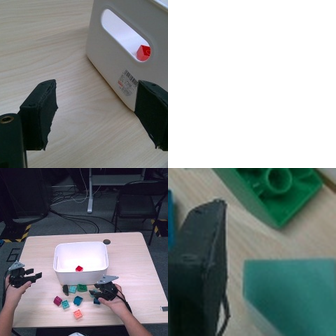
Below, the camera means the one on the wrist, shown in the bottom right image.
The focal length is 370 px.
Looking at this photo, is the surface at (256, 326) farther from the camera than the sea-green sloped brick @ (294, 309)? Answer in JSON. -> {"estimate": true}
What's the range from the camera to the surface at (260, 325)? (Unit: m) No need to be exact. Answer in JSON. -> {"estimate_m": 0.14}
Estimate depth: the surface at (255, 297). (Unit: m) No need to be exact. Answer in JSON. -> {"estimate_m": 0.12}
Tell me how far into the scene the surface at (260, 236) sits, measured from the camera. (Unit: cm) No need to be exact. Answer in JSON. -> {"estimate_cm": 17}
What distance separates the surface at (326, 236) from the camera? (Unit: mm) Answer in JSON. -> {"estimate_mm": 166}
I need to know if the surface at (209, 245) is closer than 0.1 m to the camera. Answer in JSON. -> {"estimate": true}
